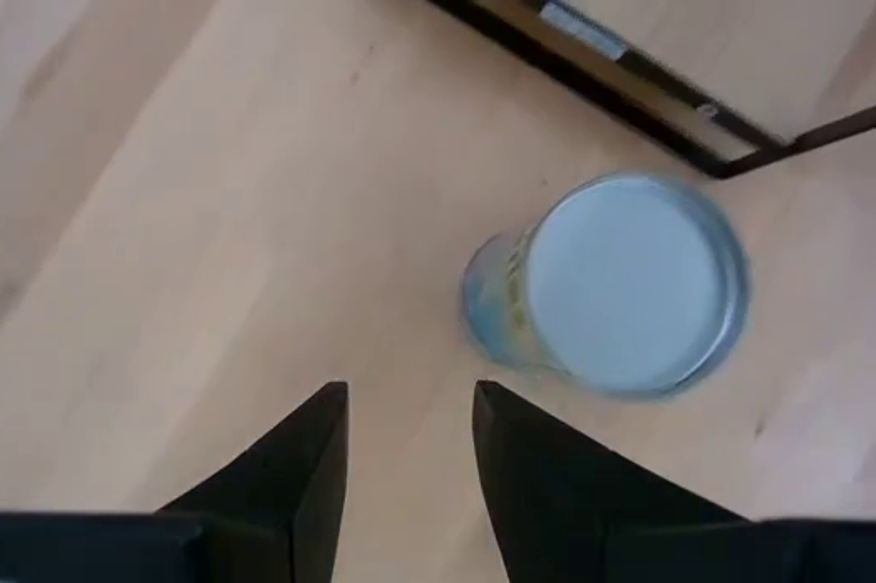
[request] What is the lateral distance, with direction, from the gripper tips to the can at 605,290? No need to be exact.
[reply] Close to 6 cm right.
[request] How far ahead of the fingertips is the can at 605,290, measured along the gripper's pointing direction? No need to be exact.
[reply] It's 5 cm.
